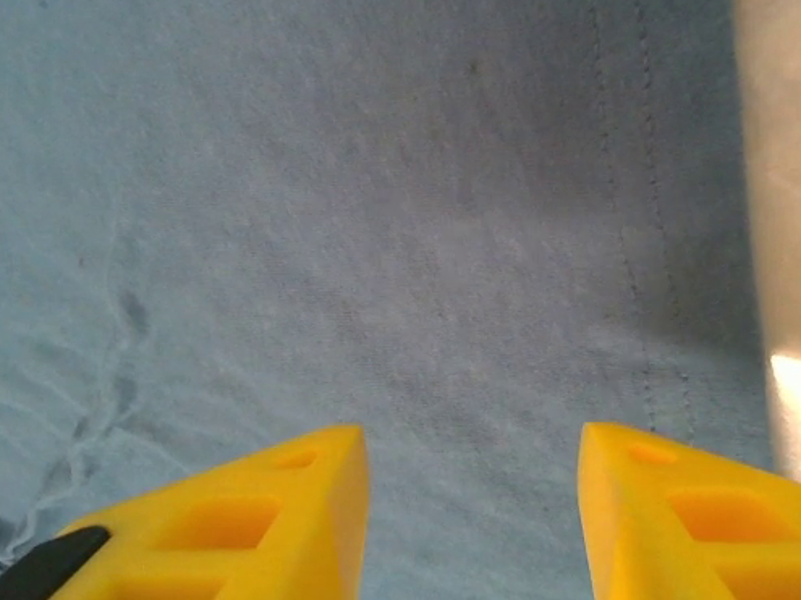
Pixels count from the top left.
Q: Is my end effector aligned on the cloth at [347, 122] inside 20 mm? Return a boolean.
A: false
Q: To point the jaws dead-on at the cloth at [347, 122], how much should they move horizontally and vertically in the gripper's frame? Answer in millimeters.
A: Move 23 mm left and 35 mm up.
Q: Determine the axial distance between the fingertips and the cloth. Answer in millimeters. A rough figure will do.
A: About 49 mm, forward only.
